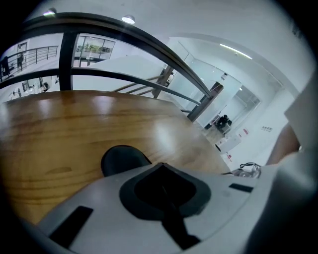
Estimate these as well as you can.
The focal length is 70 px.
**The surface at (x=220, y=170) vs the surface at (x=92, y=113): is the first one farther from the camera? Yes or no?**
yes

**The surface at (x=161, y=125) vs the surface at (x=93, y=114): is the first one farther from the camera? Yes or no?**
yes

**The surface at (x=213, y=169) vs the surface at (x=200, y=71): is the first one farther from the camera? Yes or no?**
no

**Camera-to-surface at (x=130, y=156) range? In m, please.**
That's 0.110 metres.

